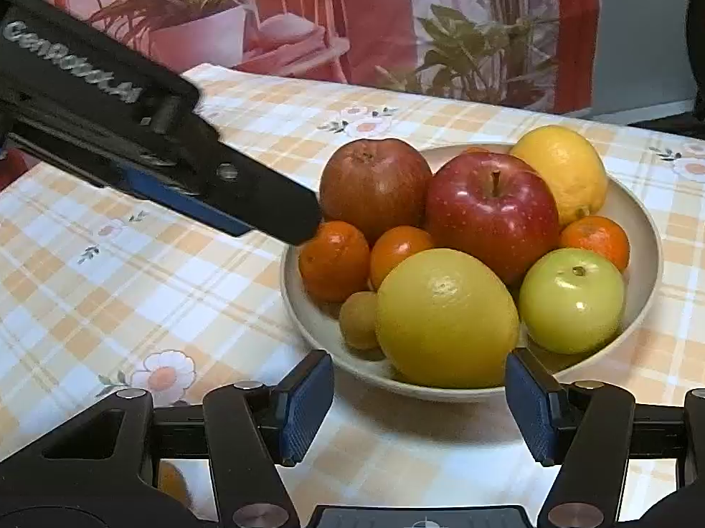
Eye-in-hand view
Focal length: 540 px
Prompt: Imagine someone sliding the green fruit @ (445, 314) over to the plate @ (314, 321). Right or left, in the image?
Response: left

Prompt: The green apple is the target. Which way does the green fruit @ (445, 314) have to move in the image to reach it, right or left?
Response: right

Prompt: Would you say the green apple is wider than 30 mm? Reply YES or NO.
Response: YES

